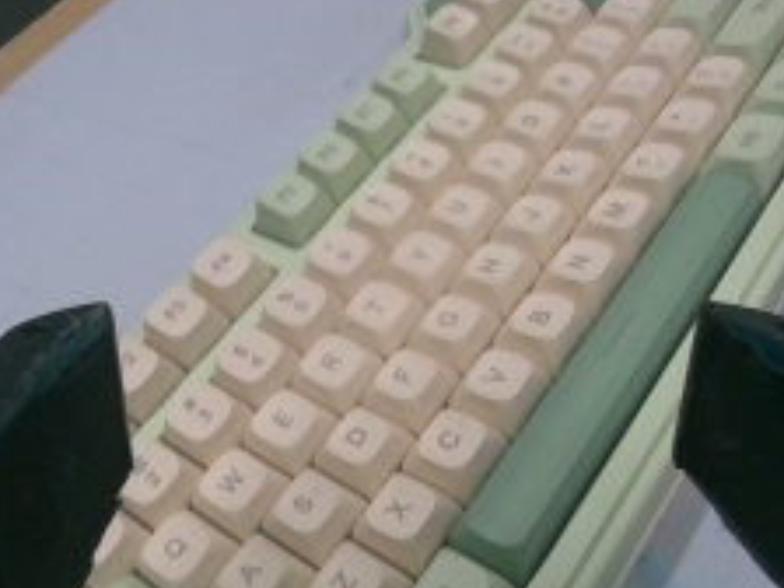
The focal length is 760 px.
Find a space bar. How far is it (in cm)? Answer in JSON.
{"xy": [505, 530], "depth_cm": 15.1}
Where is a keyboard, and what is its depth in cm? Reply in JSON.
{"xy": [407, 355], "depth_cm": 18.0}
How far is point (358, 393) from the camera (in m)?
0.18
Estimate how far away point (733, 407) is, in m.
0.10
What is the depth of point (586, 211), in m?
0.20
